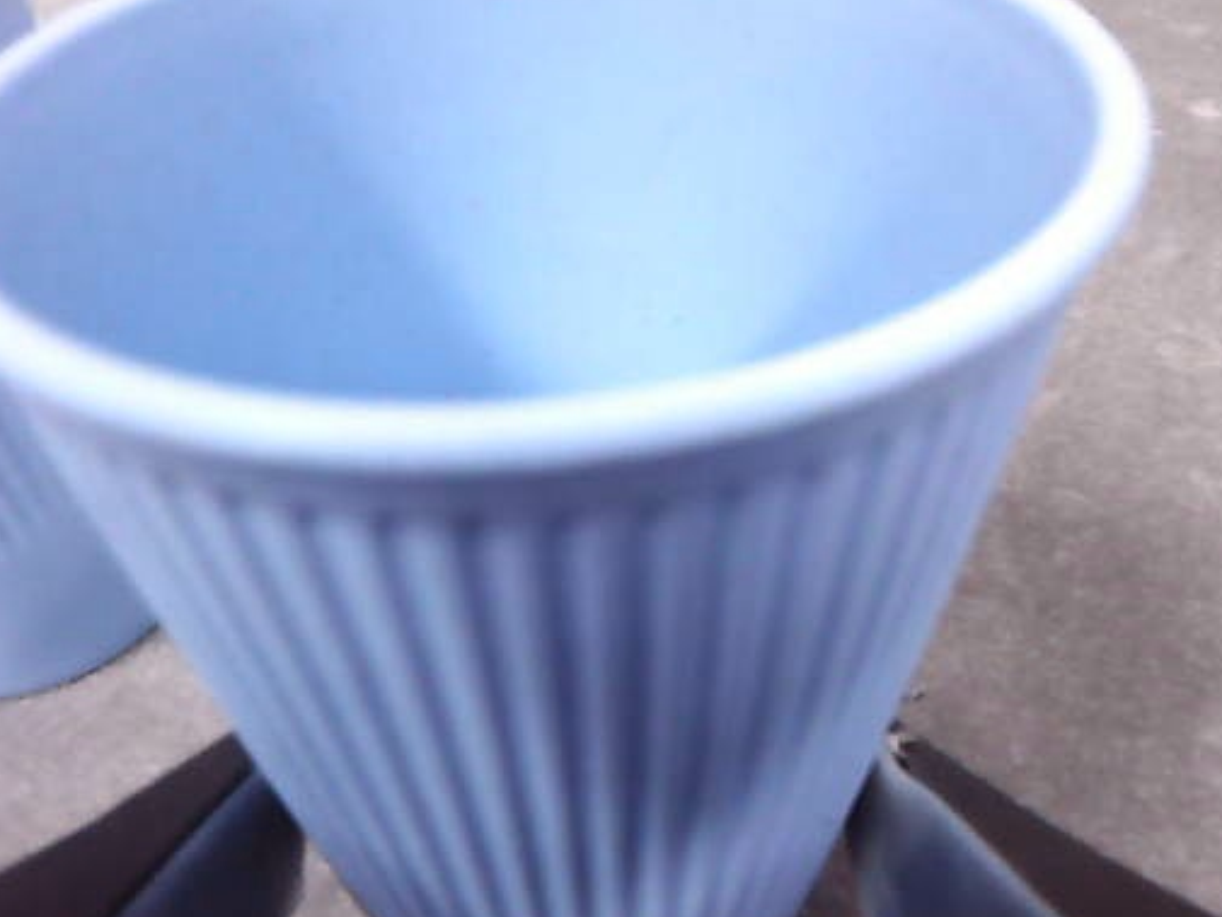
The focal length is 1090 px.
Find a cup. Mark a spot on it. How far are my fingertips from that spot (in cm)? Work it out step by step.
Where the fingertips would meet: pixel (579, 729), depth ≈ 13.4 cm
Cup: pixel (526, 335), depth ≈ 11.6 cm
Ahead = object depth − fingertip depth = 11.6 − 13.4 = -1.8 cm
Right of the fingertips ≈ -0.6 cm
Down from the fingertips ≈ -4.6 cm
Total distance = √(ahead² + right² + down²) = √((-1.8)² + (-0.6)² + (-4.6)²) = 5.0 cm
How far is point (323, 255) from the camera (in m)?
0.103
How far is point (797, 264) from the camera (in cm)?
9.9
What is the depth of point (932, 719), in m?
0.160
